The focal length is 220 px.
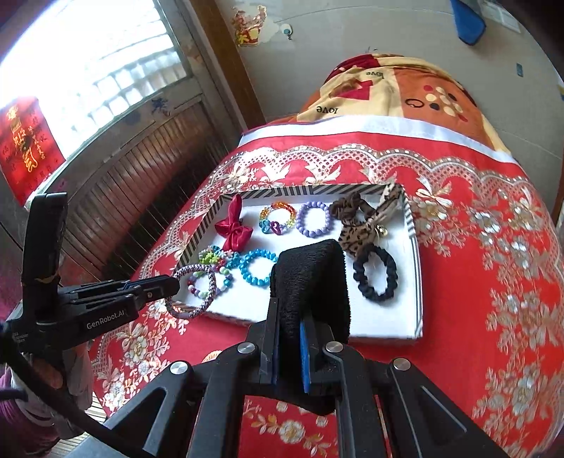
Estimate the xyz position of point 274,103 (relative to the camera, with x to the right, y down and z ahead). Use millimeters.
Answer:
(-40, -598, 740)

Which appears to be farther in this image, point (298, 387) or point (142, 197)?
point (142, 197)

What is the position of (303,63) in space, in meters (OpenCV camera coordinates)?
(0.068, -0.655, 0.550)

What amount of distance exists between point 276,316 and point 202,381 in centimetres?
4.9

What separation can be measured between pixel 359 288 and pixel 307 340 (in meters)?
0.175

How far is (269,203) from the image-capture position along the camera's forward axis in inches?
15.33

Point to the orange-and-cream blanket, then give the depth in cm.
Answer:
[398,88], 39.9 cm

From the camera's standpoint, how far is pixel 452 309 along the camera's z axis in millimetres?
192

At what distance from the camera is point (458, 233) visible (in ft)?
0.801

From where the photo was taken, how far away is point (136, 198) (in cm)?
48.7

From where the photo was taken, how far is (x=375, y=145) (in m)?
0.362

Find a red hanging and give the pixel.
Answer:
[26,148]

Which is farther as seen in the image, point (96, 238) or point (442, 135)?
point (96, 238)

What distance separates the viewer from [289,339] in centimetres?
10.1

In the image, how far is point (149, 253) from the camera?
0.427 m

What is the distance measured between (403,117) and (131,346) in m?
0.686

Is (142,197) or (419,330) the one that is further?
(142,197)

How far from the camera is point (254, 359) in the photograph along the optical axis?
7.6 cm

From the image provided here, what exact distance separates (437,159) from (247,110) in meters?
0.721
